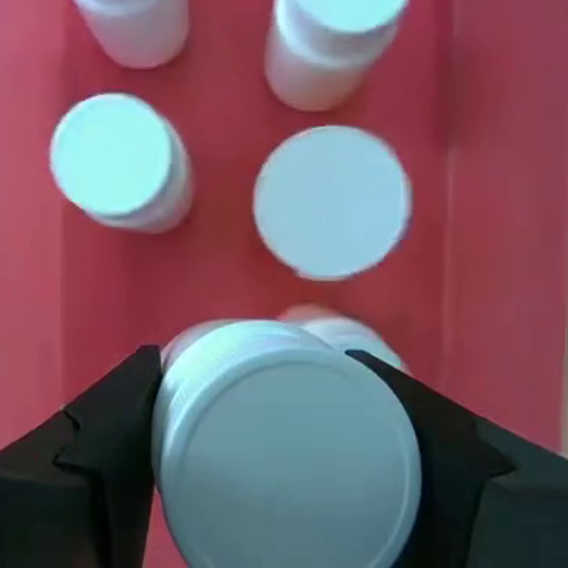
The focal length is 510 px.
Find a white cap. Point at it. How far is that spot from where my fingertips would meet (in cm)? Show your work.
Where the fingertips would meet: at (262, 377), depth ≈ 11.0 cm
White cap: at (332, 194), depth ≈ 15.2 cm
Ahead = object depth - fingertip depth = 15.2 - 11.0 = 4.2 cm
Right of the fingertips ≈ 2.5 cm
Down from the fingertips ≈ -4.7 cm
Straight-line distance = √(ahead² + right² + down²) = √(4.2² + 2.5² + (-4.7)²) = 6.8 cm
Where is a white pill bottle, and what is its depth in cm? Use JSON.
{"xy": [332, 33], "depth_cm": 14.7}
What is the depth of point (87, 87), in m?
0.219
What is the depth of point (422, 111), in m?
0.217
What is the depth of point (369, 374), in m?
0.070
